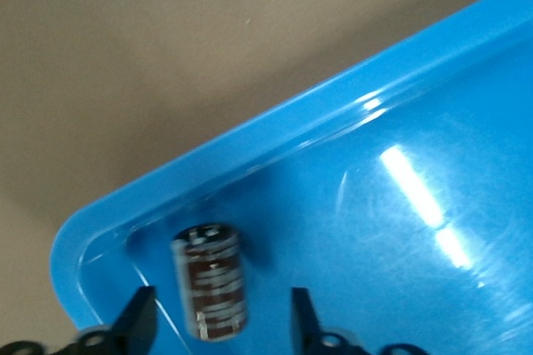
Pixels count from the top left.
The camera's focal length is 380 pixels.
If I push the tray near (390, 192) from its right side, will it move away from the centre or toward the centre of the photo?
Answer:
toward the centre
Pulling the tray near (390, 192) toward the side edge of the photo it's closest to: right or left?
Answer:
right
